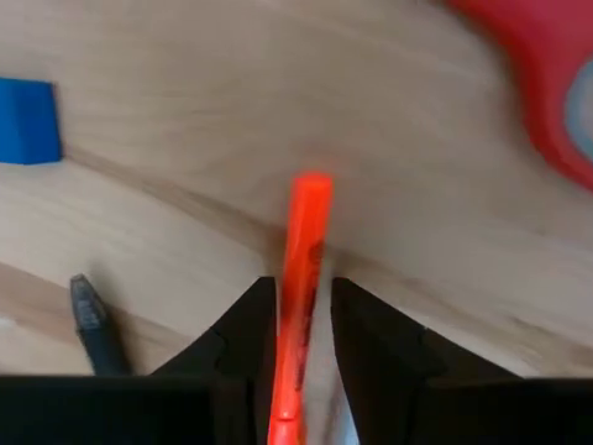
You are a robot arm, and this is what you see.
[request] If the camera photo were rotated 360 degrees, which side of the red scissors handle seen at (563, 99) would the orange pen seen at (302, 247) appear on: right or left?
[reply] left
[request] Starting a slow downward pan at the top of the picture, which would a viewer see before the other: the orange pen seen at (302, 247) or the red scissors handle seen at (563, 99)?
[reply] the red scissors handle
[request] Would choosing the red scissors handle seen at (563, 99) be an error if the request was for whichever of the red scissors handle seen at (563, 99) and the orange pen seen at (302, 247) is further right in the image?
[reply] no
